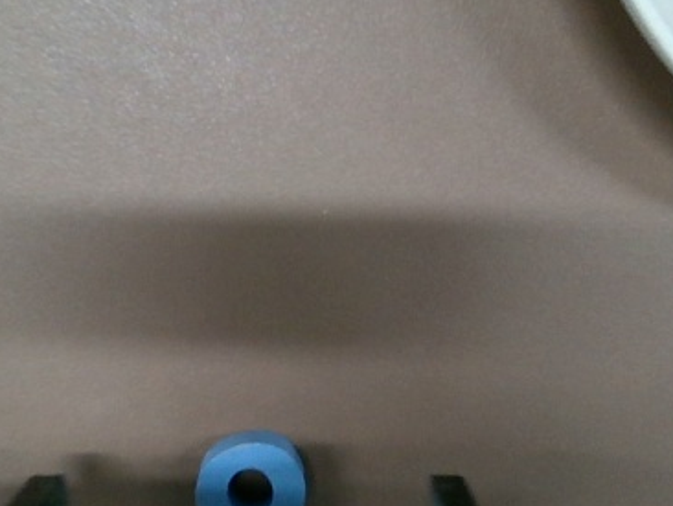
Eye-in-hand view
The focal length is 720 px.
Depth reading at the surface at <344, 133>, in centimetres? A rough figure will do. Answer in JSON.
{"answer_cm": 16}
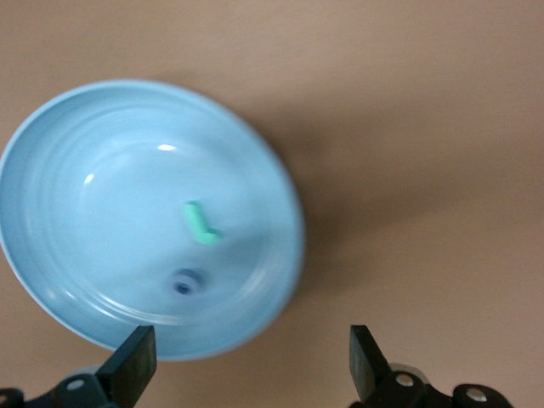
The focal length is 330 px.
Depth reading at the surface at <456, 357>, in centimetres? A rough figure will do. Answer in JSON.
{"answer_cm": 27}
